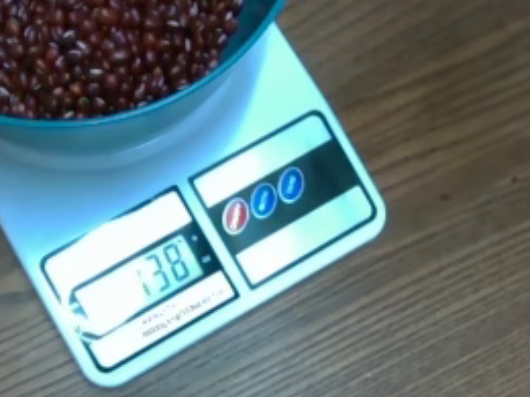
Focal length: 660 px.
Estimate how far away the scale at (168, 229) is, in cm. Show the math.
Physical size ≈ 15.1 cm
Edge pixels: (19, 255), (316, 90)
Apparent size = sqrt((316 - 19)^2 + (255 - 90)^2) = 340 px
Distance = focal length * physical size / apparent size = 660 * 15.1 / 340 = 29.3 cm
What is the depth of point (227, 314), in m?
0.29
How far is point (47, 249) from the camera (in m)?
0.28
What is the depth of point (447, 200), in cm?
31.4
